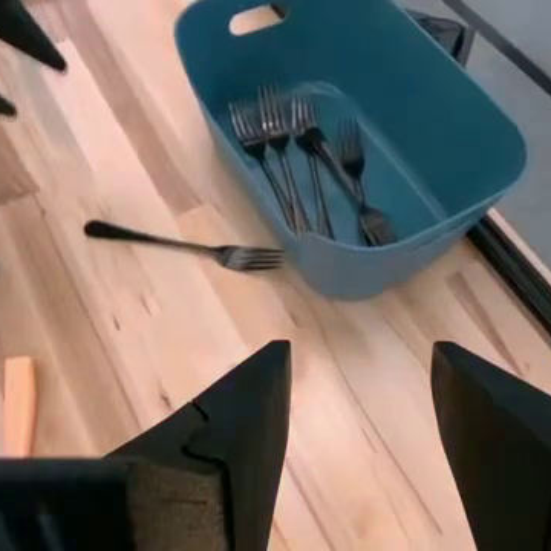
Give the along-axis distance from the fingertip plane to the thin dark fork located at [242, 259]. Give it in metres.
0.309 m
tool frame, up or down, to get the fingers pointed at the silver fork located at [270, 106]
up
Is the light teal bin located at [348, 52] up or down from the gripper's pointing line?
up
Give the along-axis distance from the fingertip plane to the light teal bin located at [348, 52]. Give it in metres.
0.432 m
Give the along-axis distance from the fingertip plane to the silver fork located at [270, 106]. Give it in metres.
0.425 m
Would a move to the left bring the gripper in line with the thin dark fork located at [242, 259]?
yes
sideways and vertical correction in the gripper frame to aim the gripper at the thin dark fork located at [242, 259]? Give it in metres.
left 0.075 m, down 0.079 m
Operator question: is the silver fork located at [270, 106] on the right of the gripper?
no
